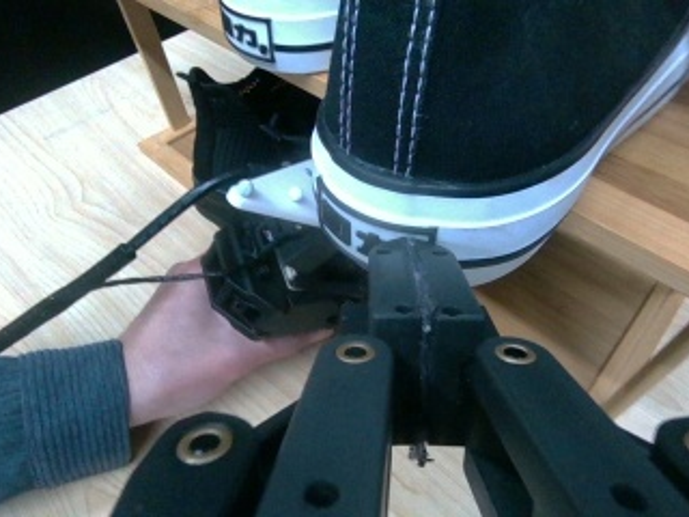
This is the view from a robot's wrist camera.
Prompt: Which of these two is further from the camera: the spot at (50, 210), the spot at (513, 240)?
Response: spot at (50, 210)

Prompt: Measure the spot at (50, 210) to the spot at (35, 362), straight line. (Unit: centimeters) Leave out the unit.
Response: 23.9

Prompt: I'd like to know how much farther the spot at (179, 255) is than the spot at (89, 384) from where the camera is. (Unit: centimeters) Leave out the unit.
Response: 14.6

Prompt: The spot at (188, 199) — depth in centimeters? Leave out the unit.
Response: 24.4

